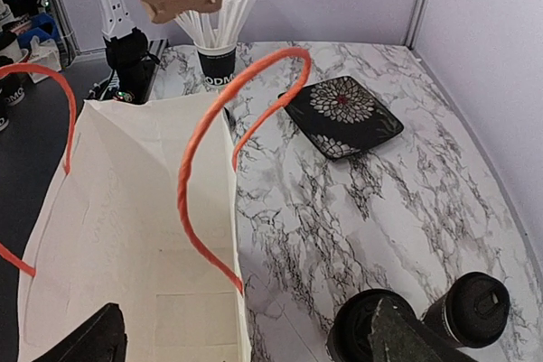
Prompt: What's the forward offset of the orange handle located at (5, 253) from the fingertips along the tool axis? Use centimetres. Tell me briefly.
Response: Close to 3.0 cm.

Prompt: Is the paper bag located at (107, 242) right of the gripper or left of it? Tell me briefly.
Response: left

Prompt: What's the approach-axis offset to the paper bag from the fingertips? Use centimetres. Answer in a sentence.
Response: I'd say 13.3 cm.

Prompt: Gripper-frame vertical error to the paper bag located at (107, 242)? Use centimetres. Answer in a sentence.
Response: You'd move 8.1 cm down.

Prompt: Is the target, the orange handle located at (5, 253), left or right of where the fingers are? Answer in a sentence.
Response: It's left for the orange handle located at (5, 253).

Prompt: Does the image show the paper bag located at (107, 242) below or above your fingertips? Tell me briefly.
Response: In the image, the paper bag located at (107, 242) is above the fingertips.

